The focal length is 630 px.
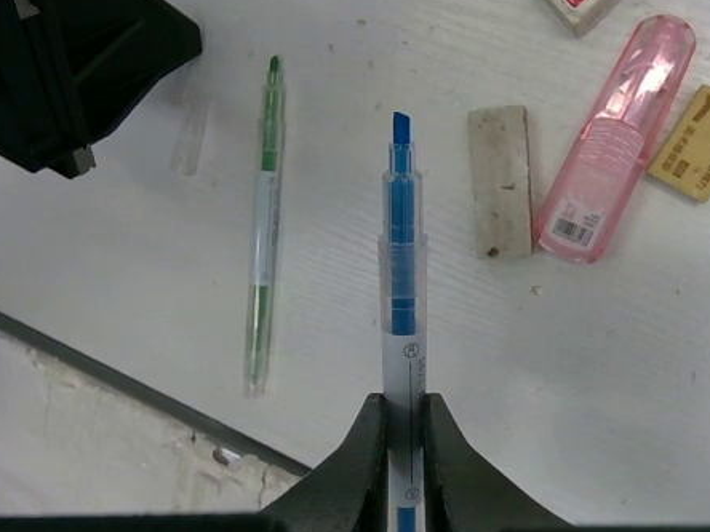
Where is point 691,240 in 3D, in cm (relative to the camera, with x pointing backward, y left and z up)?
(-21.1, -11.8, 0.9)

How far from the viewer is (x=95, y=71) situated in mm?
223

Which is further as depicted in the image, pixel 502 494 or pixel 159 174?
pixel 159 174

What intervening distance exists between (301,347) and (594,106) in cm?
15.3

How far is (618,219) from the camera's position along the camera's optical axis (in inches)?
8.37

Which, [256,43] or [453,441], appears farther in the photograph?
[256,43]

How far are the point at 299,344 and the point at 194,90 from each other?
4.63 inches

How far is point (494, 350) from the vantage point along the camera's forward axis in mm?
243

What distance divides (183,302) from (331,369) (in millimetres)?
79

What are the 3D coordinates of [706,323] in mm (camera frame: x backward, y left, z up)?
(-212, -125, -20)

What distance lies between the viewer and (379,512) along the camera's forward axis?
7.7 cm

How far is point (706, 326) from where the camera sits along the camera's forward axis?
0.696ft

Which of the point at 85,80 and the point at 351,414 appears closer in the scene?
the point at 85,80

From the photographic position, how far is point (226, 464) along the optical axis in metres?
0.293

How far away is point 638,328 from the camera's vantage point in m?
0.221

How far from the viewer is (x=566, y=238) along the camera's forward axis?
215mm

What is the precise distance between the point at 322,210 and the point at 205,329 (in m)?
0.082

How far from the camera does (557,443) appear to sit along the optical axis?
0.237m

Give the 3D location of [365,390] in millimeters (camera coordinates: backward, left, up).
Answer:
(-267, -5, -54)

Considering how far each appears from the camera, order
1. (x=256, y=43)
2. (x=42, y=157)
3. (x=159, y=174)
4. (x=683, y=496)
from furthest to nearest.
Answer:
1. (x=159, y=174)
2. (x=256, y=43)
3. (x=683, y=496)
4. (x=42, y=157)

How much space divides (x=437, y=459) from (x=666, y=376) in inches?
6.26

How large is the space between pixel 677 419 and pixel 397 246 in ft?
0.515

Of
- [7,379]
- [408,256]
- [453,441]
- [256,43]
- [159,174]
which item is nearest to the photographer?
[453,441]
